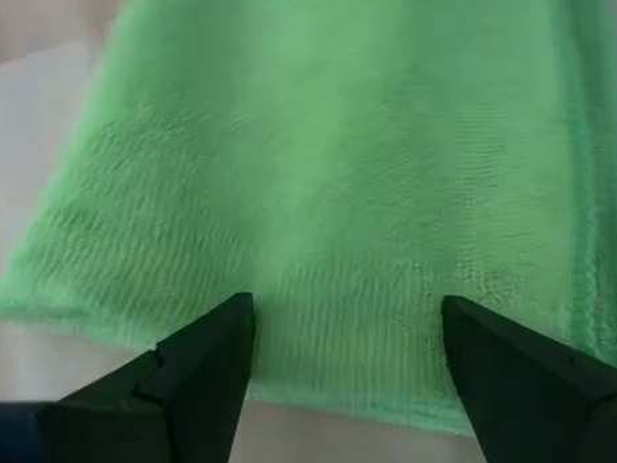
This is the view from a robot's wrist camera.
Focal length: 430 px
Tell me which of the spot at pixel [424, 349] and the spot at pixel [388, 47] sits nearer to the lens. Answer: Pretty sure it's the spot at pixel [424, 349].
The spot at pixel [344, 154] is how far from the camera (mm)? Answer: 126mm from the camera.
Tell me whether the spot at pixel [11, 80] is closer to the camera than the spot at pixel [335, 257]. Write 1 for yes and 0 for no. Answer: 0
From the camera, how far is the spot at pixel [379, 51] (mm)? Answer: The camera is 136mm from the spot at pixel [379, 51].
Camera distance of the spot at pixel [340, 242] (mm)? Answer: It's roughly 118mm from the lens.
